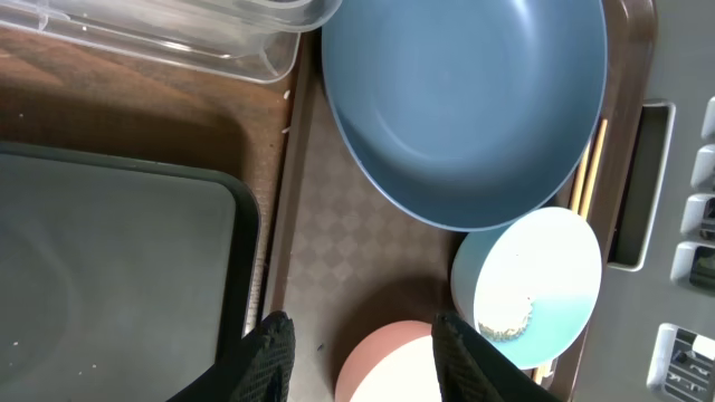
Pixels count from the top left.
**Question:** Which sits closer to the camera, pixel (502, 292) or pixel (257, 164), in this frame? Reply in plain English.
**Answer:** pixel (257, 164)

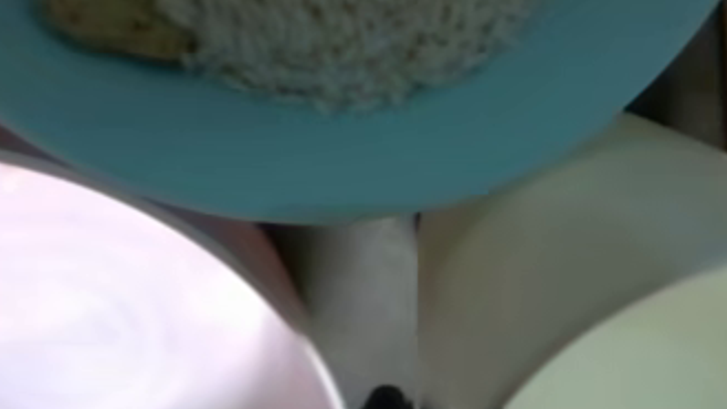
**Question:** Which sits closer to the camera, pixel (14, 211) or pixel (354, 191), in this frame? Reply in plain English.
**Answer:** pixel (354, 191)

